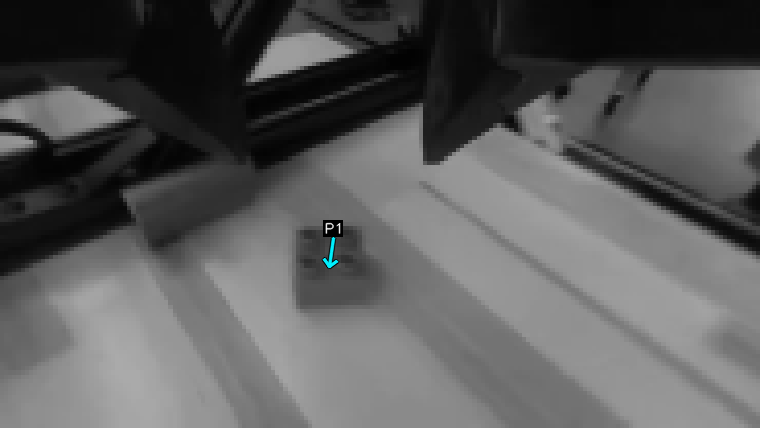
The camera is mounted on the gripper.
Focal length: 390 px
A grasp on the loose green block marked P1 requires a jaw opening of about 0.033 metres.
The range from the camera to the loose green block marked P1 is 0.172 metres.
